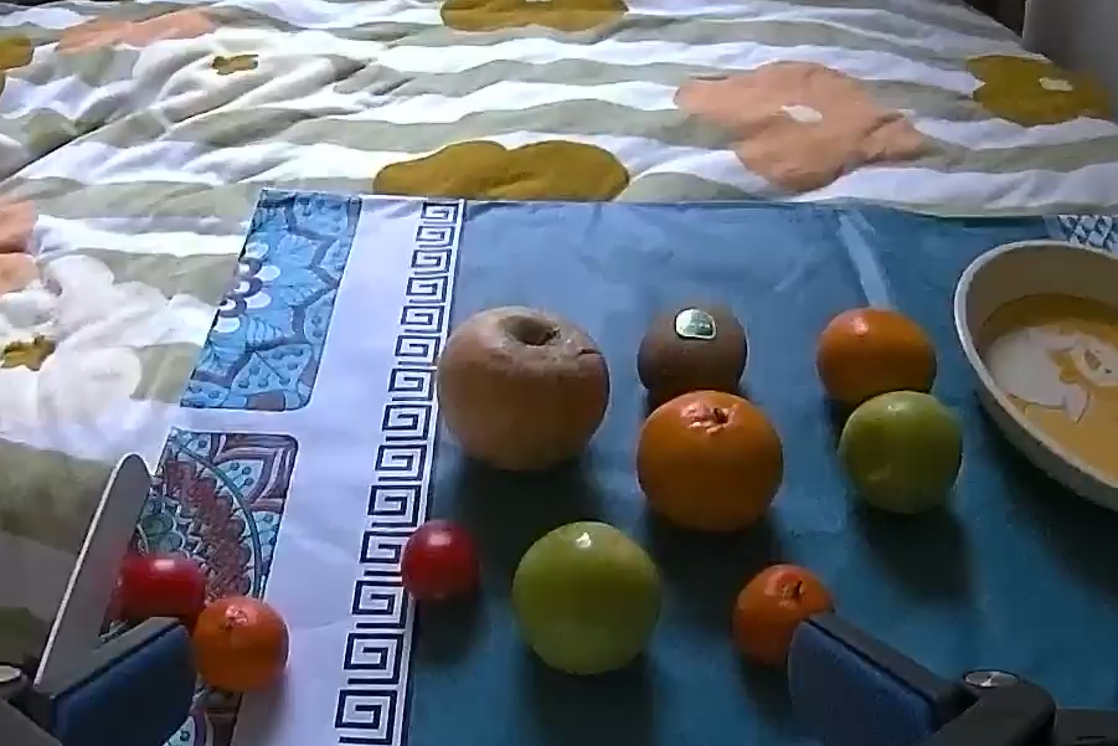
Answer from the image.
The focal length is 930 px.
From the camera's view, which side of the brown apple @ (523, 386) should you push, left or right, to slide it toward the kiwi?
a: left
b: right
Answer: a
Would sliding the kiwi a little rightward in the image bring it nearer to the brown apple?
a: no
b: yes
Answer: a
